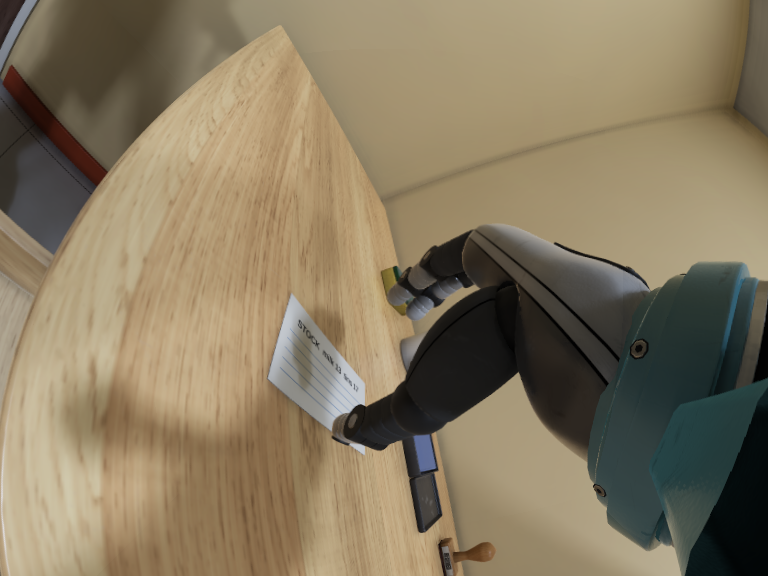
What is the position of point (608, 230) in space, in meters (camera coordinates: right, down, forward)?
(0.570, -0.146, 0.619)

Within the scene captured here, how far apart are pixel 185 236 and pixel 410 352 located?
15.32 inches

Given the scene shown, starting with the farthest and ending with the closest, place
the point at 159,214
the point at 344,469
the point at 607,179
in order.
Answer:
the point at 607,179 → the point at 344,469 → the point at 159,214

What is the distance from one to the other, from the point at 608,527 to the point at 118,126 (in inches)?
58.05

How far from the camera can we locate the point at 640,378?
37mm

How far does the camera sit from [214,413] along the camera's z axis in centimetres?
11.4

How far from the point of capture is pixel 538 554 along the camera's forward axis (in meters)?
0.354

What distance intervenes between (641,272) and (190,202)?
2.667ft

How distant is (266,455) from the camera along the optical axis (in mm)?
133

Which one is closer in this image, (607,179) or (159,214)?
(159,214)

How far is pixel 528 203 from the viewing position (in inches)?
29.54

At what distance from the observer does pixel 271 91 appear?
0.978 feet

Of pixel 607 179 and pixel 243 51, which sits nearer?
pixel 243 51

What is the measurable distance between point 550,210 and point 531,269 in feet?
2.556

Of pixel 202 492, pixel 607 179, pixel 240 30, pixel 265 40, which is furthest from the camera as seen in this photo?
pixel 607 179

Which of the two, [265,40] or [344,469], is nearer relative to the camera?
[344,469]

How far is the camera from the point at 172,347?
10.5 centimetres

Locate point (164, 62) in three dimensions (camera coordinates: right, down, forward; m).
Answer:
(-0.532, -0.547, 0.456)

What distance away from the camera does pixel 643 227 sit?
0.579 meters

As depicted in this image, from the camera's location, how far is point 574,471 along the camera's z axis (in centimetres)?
41.5

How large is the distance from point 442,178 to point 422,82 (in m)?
0.330

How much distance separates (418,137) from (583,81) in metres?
0.571

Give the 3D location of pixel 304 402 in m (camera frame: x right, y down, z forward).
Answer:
(-0.051, 0.074, 0.183)
